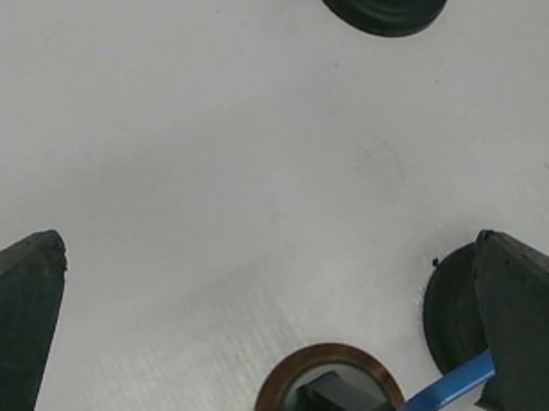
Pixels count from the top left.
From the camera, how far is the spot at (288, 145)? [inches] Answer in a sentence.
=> From the viewpoint of this photo, the spot at (288, 145) is 18.3 inches away.
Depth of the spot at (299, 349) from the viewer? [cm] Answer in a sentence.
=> The camera is separated from the spot at (299, 349) by 42.5 centimetres.
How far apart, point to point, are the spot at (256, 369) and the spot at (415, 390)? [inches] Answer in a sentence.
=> From the spot at (256, 369) to the spot at (415, 390) it is 4.0 inches.
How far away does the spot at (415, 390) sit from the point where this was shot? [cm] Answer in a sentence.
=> The distance from the camera to the spot at (415, 390) is 43.5 centimetres.
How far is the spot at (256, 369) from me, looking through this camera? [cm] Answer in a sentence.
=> The spot at (256, 369) appears at a camera distance of 41.5 centimetres.
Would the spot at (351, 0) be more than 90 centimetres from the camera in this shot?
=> no
